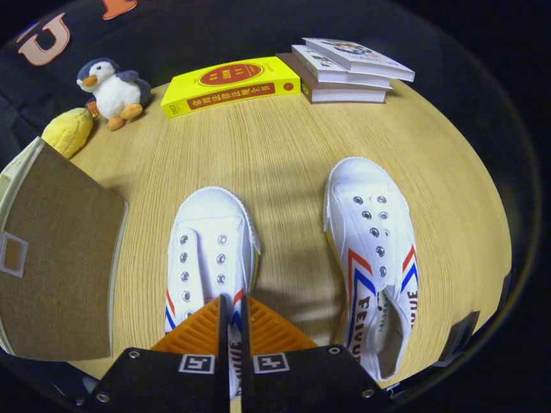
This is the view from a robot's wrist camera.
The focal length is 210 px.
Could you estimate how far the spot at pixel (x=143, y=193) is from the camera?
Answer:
260 millimeters
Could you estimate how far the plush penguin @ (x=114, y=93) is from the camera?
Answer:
290 millimeters
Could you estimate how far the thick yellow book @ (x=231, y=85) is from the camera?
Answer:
319 millimeters
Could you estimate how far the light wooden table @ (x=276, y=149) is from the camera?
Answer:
283 millimeters
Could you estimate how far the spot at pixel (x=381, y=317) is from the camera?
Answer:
138 millimeters
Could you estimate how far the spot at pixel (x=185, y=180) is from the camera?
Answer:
266 millimeters
